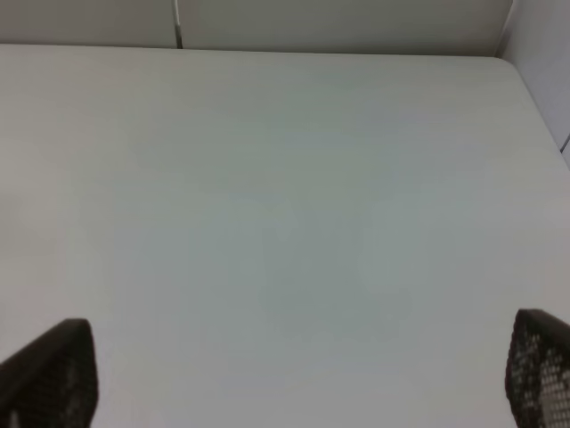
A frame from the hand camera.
> Does the spot at pixel x=202, y=25 lie farther from the camera than the spot at pixel x=411, y=145?
yes
> Check which of the spot at pixel x=345, y=284 and the spot at pixel x=312, y=98 is farther from the camera.
the spot at pixel x=312, y=98
> What's the depth of the spot at pixel x=139, y=69 in this frame?
63.0 cm
> the depth at the spot at pixel x=497, y=131?
58.6 cm
